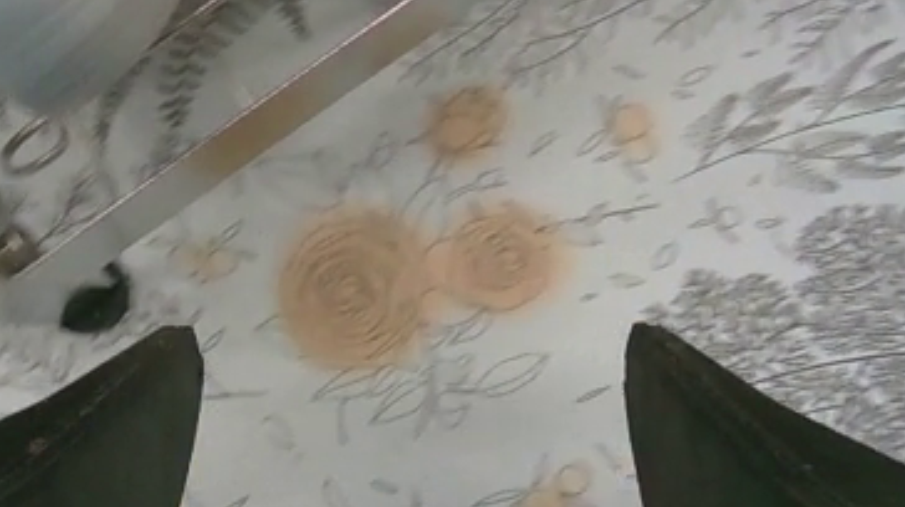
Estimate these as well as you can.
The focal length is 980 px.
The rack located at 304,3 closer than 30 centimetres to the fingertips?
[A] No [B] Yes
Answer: B
